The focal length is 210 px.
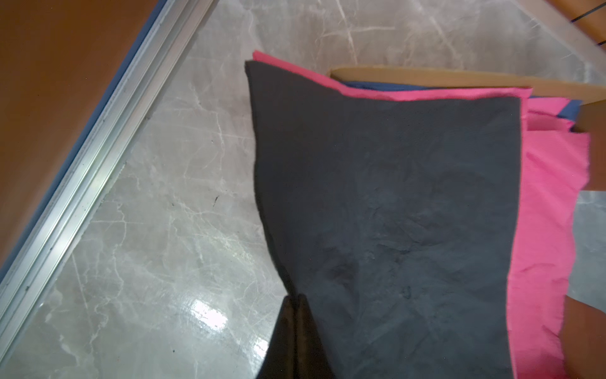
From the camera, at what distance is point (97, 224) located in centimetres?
17.3

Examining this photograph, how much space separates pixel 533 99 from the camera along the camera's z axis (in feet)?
0.472

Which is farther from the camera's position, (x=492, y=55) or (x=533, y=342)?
(x=492, y=55)

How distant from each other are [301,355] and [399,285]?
0.110 meters

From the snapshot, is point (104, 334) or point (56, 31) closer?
point (56, 31)

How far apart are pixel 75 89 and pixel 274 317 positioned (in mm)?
247

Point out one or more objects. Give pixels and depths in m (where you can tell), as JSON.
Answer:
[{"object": "pink napkins", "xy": [551, 213]}, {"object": "black napkin", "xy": [393, 197], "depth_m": 0.151}]

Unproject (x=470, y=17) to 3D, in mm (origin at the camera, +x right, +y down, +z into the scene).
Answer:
(152, -138, 185)

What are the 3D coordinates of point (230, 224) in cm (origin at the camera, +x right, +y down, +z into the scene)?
(-5.6, 3.0, 17.9)

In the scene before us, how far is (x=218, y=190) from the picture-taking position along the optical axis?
0.177 metres

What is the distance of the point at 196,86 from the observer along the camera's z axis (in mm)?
173

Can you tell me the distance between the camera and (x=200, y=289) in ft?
0.591

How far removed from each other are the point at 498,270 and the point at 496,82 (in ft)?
0.377

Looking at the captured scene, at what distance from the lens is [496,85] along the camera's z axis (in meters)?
0.134

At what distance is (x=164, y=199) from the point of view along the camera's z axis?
17.5 cm

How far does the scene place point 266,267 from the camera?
0.182 m
